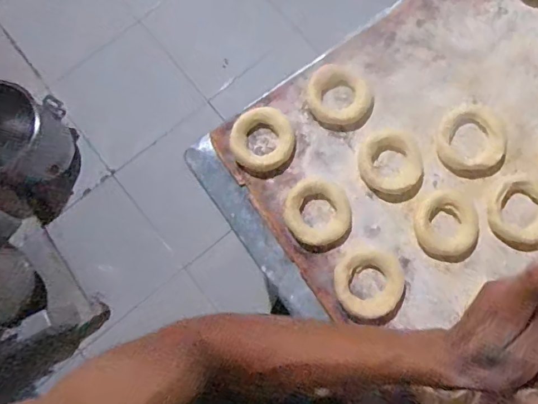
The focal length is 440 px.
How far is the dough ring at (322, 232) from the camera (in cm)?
49.3
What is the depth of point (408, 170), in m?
0.496
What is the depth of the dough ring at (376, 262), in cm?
47.6
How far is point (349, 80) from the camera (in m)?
0.517
